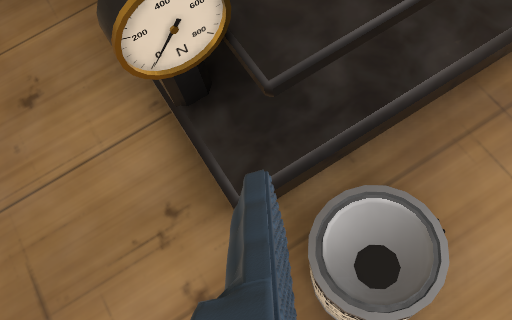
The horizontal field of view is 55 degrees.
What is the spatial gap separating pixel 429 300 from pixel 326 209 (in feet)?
0.292

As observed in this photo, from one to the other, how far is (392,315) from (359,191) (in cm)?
8.7

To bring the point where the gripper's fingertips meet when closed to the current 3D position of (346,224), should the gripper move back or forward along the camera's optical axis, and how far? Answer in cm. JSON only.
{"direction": "forward", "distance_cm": 14.2}

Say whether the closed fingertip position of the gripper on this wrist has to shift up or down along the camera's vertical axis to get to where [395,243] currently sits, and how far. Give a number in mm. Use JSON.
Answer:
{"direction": "down", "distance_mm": 38}

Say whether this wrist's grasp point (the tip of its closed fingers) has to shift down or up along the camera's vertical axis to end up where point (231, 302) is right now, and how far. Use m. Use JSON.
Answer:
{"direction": "down", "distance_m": 0.018}

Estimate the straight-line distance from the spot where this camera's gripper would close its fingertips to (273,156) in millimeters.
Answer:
214

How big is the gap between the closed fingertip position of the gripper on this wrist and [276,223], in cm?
3.4

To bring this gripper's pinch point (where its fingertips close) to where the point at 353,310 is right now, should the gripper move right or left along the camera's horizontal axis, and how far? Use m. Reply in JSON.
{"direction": "right", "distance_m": 0.054}

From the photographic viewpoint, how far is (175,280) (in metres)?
0.423

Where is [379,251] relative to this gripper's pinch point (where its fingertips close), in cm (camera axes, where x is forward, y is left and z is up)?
(13.1, -7.4, -4.4)

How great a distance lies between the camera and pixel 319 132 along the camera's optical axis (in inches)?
16.49

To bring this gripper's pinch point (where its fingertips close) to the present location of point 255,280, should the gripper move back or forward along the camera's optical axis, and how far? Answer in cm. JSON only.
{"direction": "back", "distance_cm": 6.9}

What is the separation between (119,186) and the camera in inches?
18.36

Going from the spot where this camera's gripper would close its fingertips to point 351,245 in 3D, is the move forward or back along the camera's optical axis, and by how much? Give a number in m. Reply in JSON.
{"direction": "forward", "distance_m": 0.136}

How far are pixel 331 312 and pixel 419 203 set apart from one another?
0.110 m

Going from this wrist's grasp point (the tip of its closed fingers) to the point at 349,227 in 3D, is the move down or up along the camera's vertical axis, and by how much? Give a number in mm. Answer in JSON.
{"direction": "down", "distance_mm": 29}

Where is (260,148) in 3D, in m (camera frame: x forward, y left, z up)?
(0.420, -0.004, 0.010)

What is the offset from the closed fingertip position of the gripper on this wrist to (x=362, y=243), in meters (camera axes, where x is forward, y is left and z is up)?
(0.135, -0.064, -0.039)

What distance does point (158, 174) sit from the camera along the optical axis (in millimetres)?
466

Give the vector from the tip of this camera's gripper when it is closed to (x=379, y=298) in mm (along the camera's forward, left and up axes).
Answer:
(119, -72, -72)
